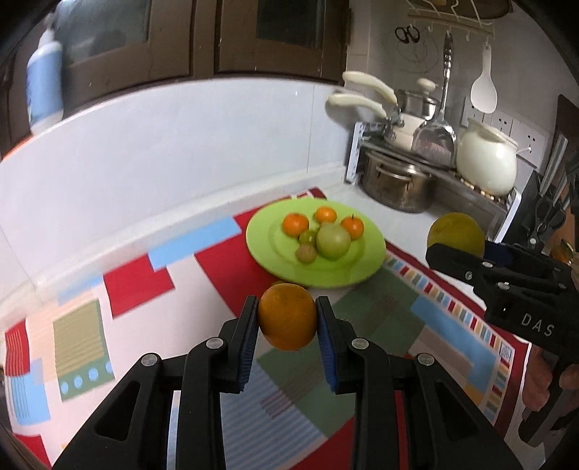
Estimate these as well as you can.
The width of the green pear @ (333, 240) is 1.9 inches.
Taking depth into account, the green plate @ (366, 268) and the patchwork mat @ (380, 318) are 3.0 inches apart.
